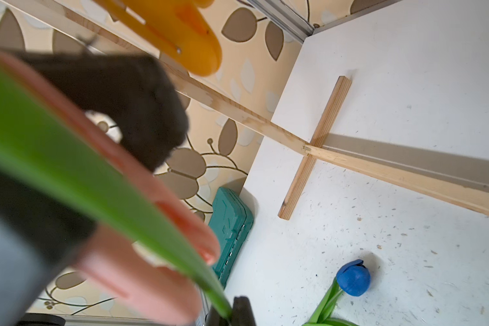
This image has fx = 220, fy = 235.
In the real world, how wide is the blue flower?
39 mm
